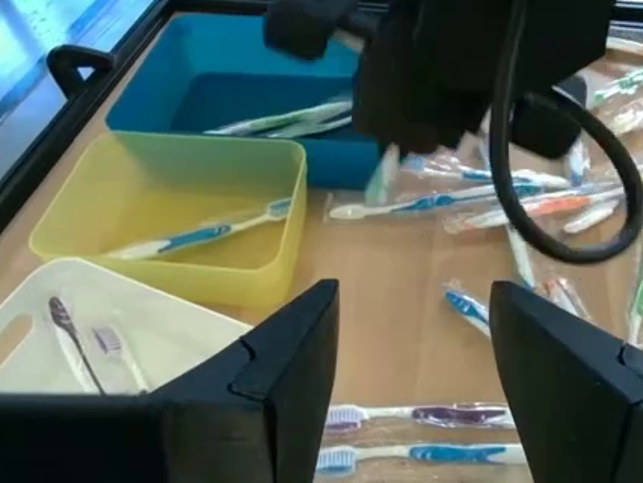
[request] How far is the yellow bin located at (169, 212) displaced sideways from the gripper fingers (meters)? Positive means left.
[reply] 0.19
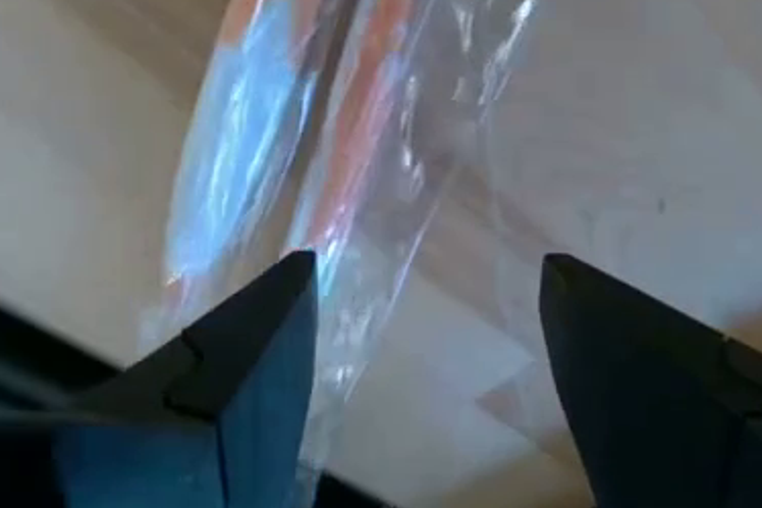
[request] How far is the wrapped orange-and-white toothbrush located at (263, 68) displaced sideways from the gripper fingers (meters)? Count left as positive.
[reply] 0.03
